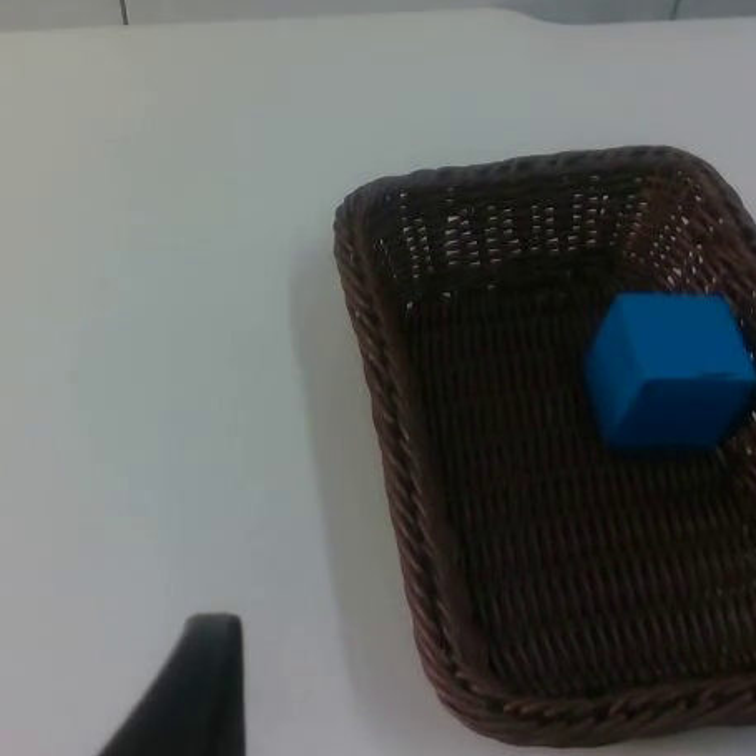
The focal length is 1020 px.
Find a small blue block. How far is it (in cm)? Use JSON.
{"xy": [672, 379], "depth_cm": 42.5}
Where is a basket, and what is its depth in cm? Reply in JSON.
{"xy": [602, 598], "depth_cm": 42.1}
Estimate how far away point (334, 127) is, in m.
0.65
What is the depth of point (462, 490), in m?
0.46
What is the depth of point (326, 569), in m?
0.44
